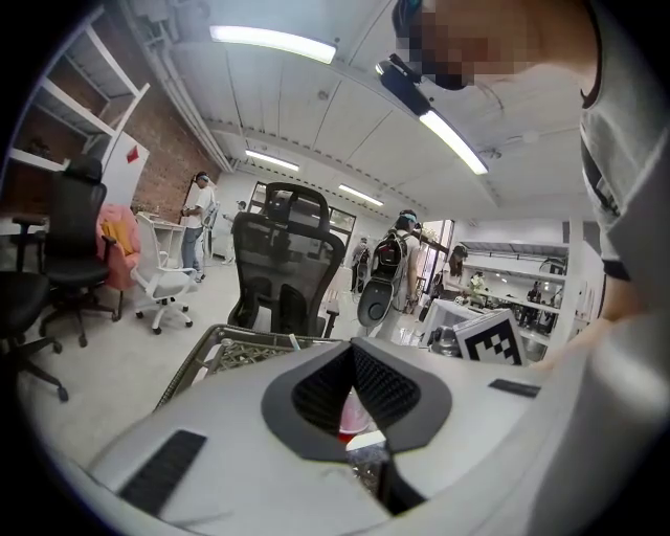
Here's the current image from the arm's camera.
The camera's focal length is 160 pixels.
<question>What's the camera depth reading for pixel (274, 218) in m? Round it.</question>
<answer>0.4</answer>
<question>Is pixel (355, 138) less than 0.7 metres out from the lens? (yes/no)</question>
<answer>No</answer>
<question>Say which is more distant from the camera: pixel (258, 272) or pixel (331, 177).</question>
<answer>pixel (331, 177)</answer>
<question>Tell me how far it is between pixel (274, 218) and pixel (226, 329). (Unit: m) Round it.</question>
<answer>0.3</answer>
<question>I'd like the distance from the camera to pixel (365, 142). (Unit: m) Round it.</question>
<answer>1.7</answer>
<question>Find the distance between pixel (399, 179) and the camera. (Unit: m) Round it.</question>
<answer>2.3</answer>
<question>Tell me how far it is between pixel (355, 138) and pixel (258, 272). (Unit: m) Round it.</question>
<answer>2.1</answer>
<question>how far away is pixel (226, 329) from the camera in this shot
(Unit: m) Round it.</question>
<answer>0.3</answer>
